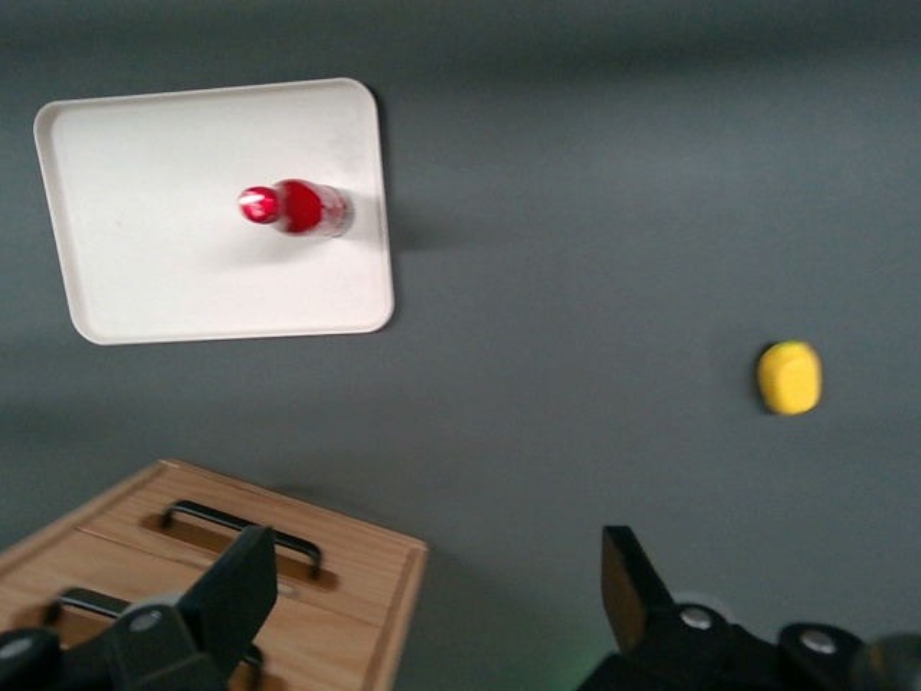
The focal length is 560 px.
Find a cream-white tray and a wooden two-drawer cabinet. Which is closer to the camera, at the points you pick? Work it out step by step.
Cream-white tray: at (159, 274), depth ≈ 62.6 cm
Wooden two-drawer cabinet: at (336, 626), depth ≈ 49.2 cm
Depths: 49.2 < 62.6
Answer: wooden two-drawer cabinet
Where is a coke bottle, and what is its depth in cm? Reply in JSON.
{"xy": [295, 208], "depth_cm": 45.9}
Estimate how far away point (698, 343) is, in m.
0.605
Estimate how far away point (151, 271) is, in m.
0.626
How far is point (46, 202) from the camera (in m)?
0.616
